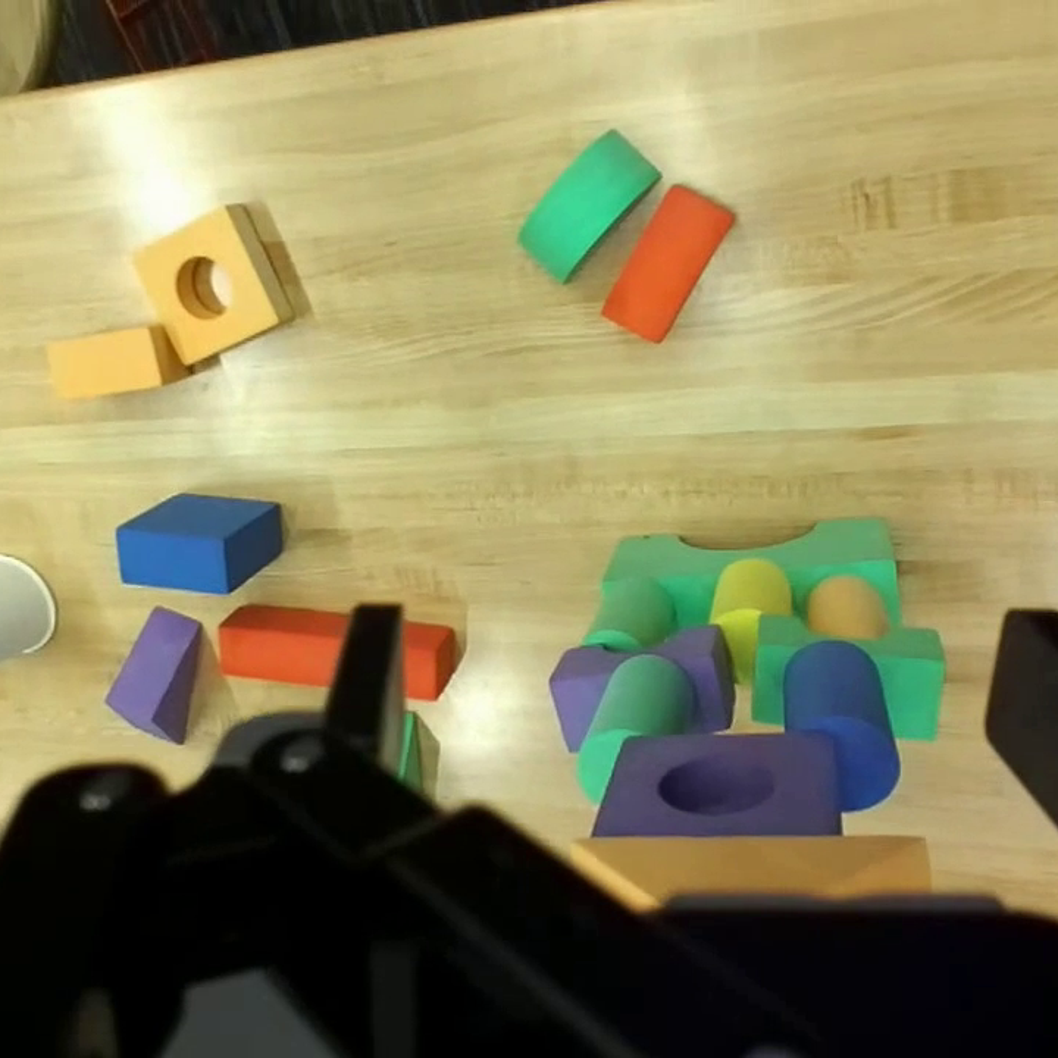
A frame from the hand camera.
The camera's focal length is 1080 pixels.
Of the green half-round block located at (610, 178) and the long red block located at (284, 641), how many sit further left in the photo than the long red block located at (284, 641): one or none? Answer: none
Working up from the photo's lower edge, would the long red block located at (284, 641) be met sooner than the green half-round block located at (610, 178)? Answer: yes
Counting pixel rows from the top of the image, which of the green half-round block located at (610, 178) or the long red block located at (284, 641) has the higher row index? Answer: the long red block
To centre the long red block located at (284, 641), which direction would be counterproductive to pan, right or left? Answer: right
